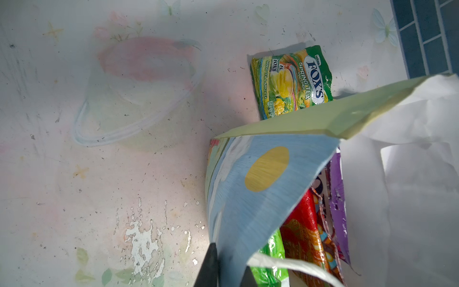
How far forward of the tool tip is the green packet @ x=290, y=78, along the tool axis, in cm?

28.2 cm

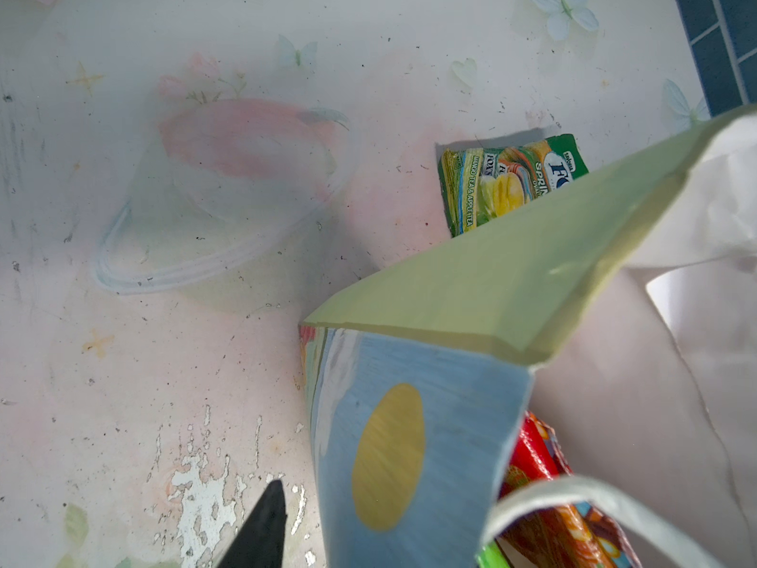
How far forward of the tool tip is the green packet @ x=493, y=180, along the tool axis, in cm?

28.7 cm

